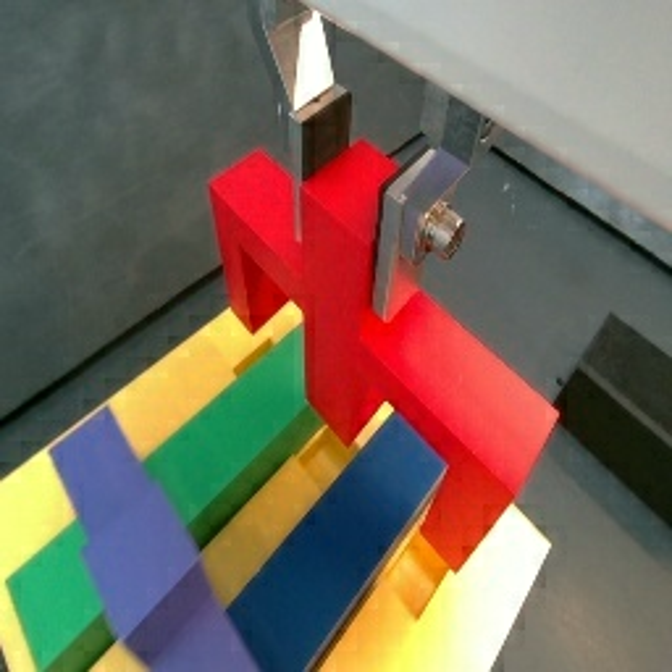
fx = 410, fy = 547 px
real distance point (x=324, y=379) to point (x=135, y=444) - 13 centimeters
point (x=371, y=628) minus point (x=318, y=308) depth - 4 centimeters
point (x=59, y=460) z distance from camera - 19 centimeters
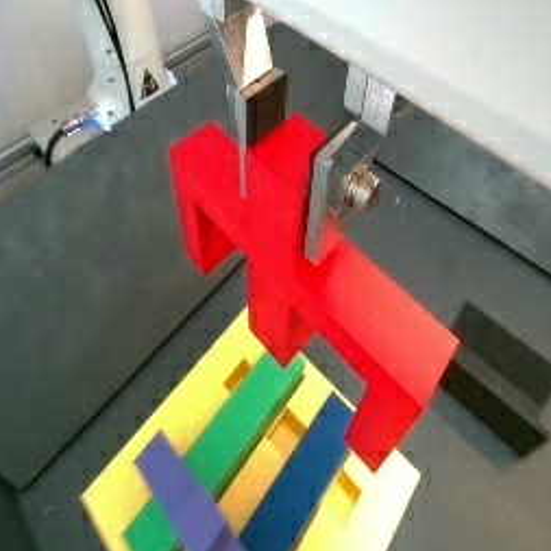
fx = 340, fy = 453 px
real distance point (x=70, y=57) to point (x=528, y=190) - 89 centimeters
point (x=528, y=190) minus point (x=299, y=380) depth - 15 centimeters
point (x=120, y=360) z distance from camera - 42 centimeters
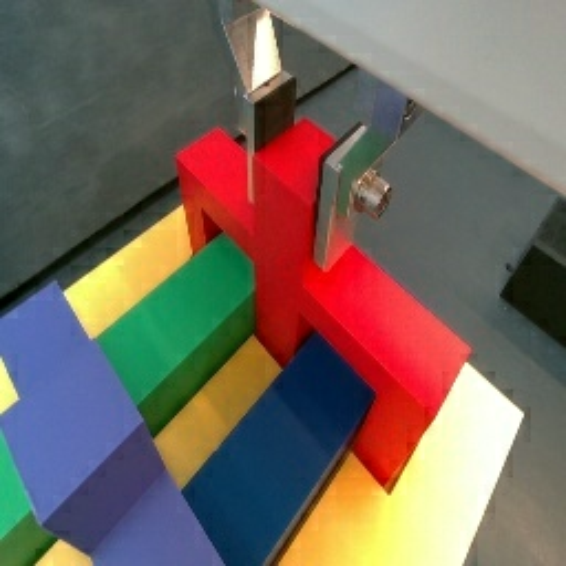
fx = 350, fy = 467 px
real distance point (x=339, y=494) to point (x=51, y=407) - 12 centimeters
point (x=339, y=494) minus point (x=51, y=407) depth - 6 centimeters
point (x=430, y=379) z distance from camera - 13 centimeters
